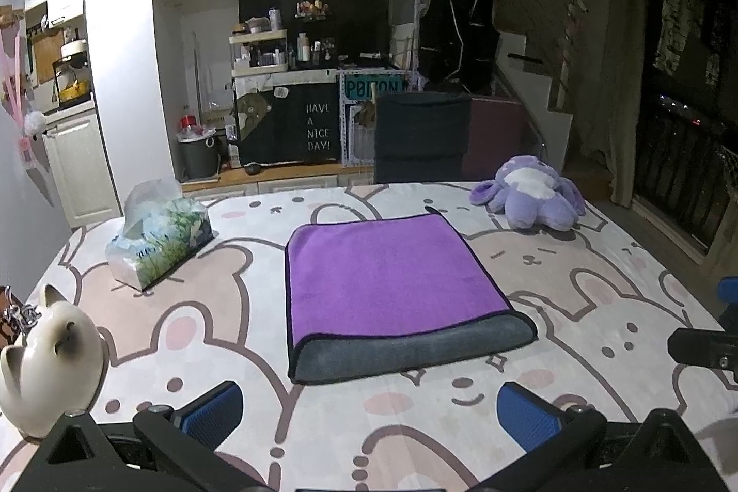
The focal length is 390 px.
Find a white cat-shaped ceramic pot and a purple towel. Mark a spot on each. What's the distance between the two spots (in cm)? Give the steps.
White cat-shaped ceramic pot: pixel (56, 358), depth ≈ 30.5 cm
Purple towel: pixel (386, 274), depth ≈ 54.8 cm
Gap across the image ≈ 36.9 cm
Depth gap = 54.8 − 30.5 = 24.3 cm
Distance = √(gap across the image² + depth gap²) = √(36.9² + 24.3²) = 44.2 cm
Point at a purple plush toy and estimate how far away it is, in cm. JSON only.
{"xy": [531, 200], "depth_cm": 64.5}
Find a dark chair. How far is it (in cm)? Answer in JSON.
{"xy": [422, 136], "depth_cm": 134.6}
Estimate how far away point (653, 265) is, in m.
0.600
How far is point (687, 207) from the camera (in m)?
2.100
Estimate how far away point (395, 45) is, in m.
2.063
